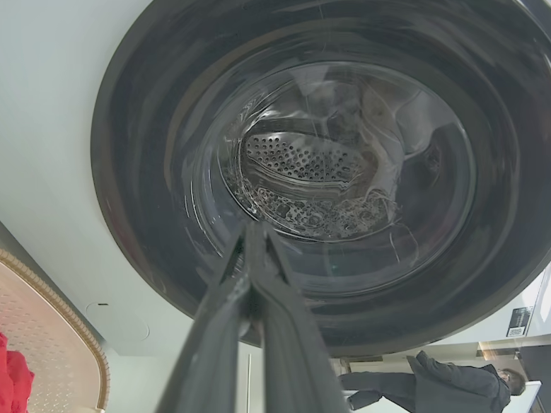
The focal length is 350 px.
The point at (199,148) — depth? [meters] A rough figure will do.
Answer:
about 0.35 m
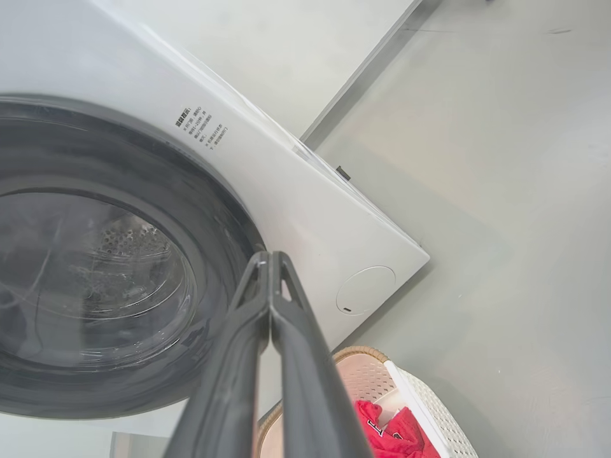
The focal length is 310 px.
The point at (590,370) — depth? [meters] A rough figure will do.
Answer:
about 0.36 m
